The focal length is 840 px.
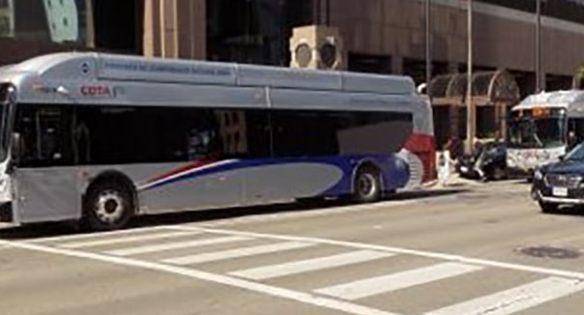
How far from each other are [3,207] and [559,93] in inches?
805

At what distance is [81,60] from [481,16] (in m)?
36.5

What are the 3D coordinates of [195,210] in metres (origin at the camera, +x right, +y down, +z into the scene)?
(-2.17, 1.21, 19.68)

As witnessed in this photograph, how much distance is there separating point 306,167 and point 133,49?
12327 mm

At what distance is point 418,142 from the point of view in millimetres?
23367

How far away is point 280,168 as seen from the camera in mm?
19566

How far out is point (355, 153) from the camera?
21.4 m

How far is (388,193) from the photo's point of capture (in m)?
23.3

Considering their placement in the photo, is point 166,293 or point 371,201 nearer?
point 166,293

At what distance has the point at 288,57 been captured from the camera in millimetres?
35824

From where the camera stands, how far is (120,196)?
55.1 ft

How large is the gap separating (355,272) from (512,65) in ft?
145

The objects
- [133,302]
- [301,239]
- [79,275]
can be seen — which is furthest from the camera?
[301,239]

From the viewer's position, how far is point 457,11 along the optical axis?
153 ft

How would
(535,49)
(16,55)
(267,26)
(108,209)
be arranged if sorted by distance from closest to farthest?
(108,209), (16,55), (267,26), (535,49)

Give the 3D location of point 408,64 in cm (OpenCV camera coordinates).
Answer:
(635, -505, 4543)

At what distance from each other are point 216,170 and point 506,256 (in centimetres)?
834

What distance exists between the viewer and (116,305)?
8747 millimetres

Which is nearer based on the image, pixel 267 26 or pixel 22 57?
pixel 22 57

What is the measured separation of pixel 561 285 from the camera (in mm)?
9326

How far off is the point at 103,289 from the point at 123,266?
1.73 meters

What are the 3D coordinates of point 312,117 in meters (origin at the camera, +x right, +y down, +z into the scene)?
(0.51, -0.96, 20.34)
